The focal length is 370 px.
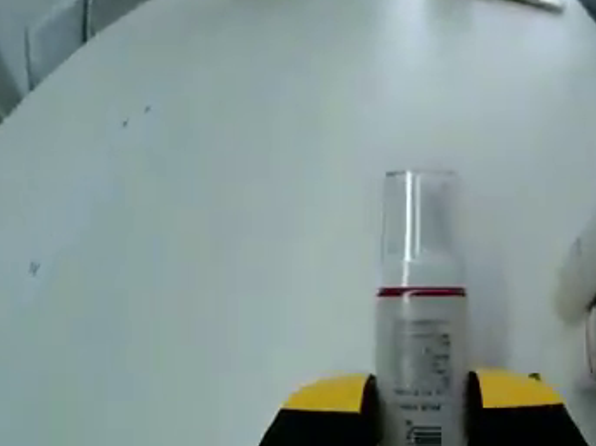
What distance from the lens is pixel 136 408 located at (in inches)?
8.08

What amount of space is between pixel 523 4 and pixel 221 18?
21.67 inches

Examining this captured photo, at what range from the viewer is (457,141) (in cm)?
28.2

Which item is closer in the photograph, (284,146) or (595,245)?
(595,245)

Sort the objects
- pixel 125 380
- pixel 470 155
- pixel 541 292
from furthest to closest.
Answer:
pixel 470 155 → pixel 125 380 → pixel 541 292

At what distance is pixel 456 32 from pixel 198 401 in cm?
50.2

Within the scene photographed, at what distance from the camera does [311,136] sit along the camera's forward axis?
322mm

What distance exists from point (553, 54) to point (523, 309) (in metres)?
0.373

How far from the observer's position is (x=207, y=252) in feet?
0.877

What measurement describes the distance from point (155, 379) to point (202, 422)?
4.5cm

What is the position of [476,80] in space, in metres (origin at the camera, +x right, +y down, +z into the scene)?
(0.182, -0.154, 0.335)

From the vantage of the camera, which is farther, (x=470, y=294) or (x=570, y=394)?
(x=470, y=294)

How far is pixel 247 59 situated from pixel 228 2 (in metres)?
0.341

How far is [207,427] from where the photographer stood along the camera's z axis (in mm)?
190

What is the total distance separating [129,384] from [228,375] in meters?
0.078

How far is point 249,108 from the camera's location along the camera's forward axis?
1.222 ft

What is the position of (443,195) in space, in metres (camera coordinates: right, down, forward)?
(0.048, -0.009, 0.115)

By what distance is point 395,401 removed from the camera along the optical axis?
99 mm

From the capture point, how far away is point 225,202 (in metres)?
0.295

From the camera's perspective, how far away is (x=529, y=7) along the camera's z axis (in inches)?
18.13

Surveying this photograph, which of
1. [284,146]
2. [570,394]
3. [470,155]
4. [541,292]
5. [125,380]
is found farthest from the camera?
[284,146]

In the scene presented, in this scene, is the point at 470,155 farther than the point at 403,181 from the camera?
Yes

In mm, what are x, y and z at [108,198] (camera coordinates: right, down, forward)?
(-195, -22, 337)
